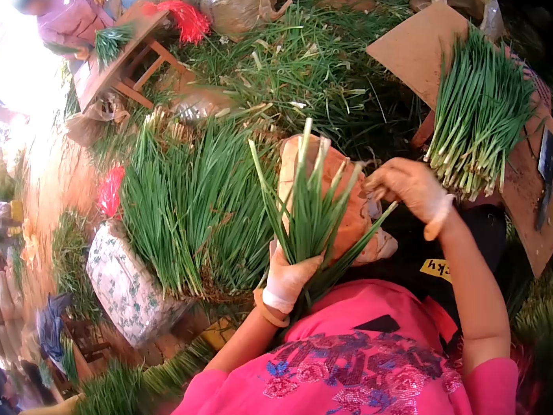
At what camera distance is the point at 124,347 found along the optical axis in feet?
3.459

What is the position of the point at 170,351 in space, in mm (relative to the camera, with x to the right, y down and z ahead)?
(-512, 720, 965)

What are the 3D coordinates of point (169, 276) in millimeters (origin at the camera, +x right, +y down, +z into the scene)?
(-364, 237, 745)

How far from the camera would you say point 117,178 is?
3.529 ft

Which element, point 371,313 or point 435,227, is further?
point 371,313

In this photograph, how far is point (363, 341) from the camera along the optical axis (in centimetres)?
24.0

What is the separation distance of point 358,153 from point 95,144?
1.571 metres

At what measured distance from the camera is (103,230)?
815 millimetres

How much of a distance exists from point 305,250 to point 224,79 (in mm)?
794

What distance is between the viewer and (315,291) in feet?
1.268

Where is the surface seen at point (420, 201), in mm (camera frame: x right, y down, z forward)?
(179, -7, 262)

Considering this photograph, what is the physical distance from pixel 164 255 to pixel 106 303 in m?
0.417

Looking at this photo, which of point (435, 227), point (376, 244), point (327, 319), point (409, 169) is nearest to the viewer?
point (435, 227)

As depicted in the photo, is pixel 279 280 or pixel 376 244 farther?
pixel 376 244

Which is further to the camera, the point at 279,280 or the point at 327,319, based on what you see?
the point at 279,280

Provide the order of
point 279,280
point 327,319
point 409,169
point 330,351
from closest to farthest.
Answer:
point 330,351
point 409,169
point 327,319
point 279,280

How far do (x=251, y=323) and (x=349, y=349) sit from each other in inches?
6.90

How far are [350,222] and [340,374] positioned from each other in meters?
0.294

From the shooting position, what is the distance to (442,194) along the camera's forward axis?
0.839 feet

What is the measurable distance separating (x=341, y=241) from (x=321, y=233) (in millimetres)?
87

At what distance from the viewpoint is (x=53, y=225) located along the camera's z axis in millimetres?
1361

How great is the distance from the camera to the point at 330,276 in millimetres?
399

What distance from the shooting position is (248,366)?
0.221 m
